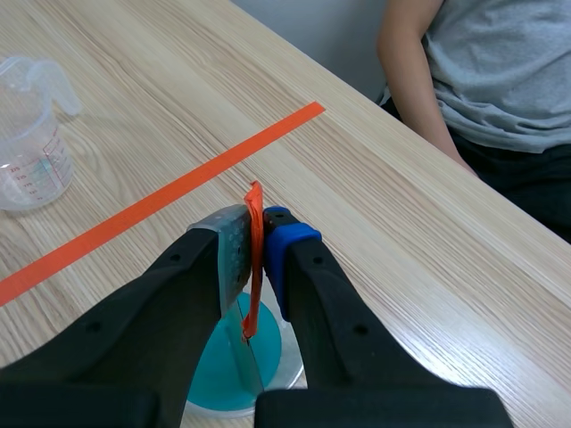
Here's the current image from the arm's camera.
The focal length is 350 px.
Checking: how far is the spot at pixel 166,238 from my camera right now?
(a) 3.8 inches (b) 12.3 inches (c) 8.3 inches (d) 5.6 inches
(b) 12.3 inches
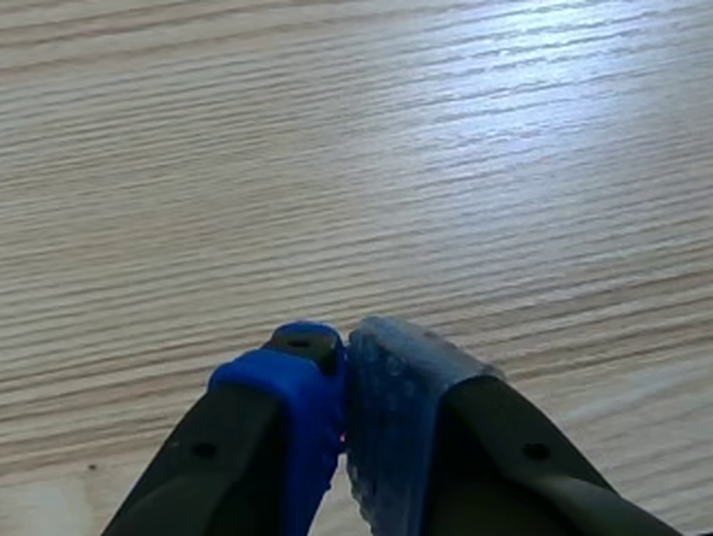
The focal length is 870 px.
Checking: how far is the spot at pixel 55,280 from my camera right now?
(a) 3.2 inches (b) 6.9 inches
(b) 6.9 inches
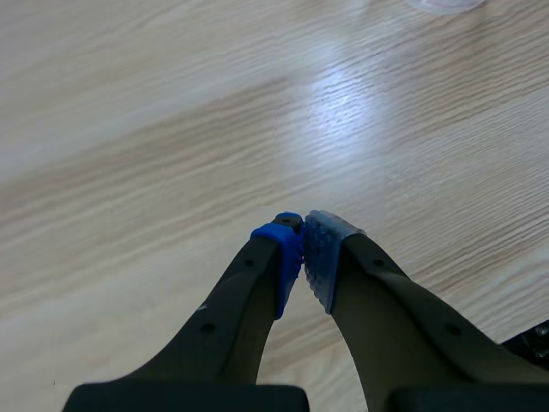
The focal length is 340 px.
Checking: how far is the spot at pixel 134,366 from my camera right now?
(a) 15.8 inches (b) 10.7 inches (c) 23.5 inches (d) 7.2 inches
(d) 7.2 inches
